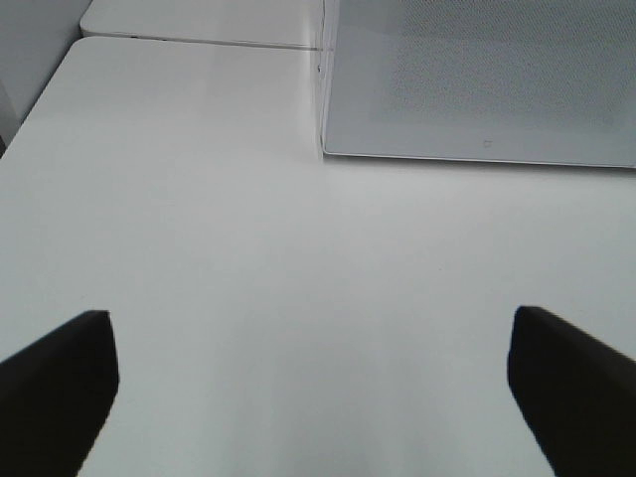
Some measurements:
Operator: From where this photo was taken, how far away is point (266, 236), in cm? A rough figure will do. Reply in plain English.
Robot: The distance from the camera to point (266, 236) is 47 centimetres.
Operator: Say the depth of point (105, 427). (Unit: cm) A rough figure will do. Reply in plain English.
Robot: Point (105, 427) is at a depth of 35 centimetres.
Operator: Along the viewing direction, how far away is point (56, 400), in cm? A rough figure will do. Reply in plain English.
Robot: Point (56, 400) lies at roughly 9 centimetres from the camera.
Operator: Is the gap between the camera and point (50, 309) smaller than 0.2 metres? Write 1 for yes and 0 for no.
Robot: 0
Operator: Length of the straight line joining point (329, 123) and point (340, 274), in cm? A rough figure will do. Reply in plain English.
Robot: As the crow flies, point (329, 123) to point (340, 274) is 16 centimetres.
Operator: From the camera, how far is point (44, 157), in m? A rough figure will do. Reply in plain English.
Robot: Point (44, 157) is at a depth of 0.53 metres.
